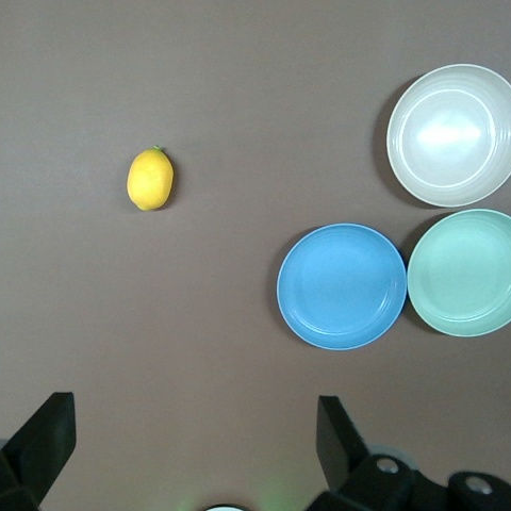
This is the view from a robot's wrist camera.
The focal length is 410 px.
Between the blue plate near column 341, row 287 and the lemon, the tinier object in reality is the lemon.
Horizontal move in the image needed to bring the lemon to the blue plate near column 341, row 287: right.
